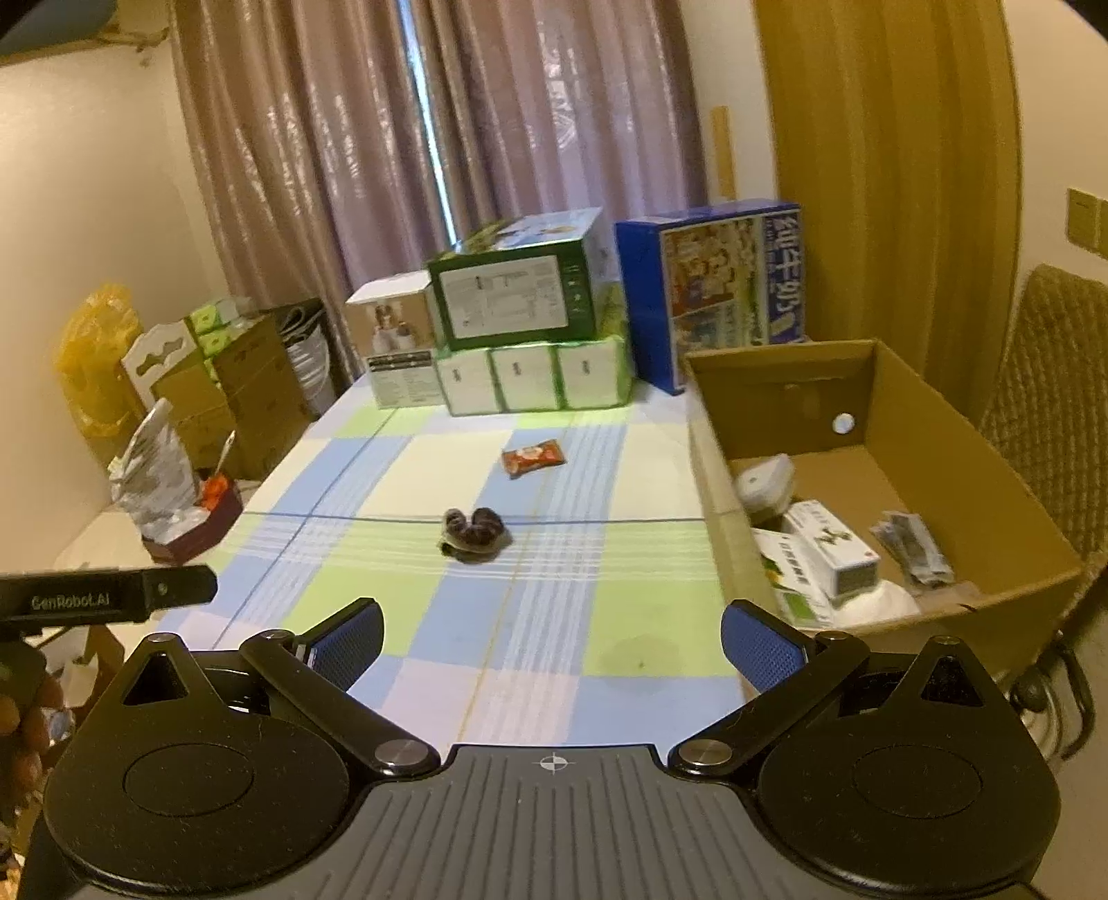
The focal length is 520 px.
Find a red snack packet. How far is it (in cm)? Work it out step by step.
Position in the image: (521, 460)
Edge pixels: (504, 466), (560, 449)
Size in the image = √((560 - 504)² + (466 - 449)²) = 59 px
True size ≈ 6.7 cm
Depth = focal length · true size / size in the image = 520 · 6.7 / 59 = 59.1 cm
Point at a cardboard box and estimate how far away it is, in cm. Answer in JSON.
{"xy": [710, 276], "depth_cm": 60.4}
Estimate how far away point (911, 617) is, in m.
0.190
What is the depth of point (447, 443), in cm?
67.1
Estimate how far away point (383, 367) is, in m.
0.737
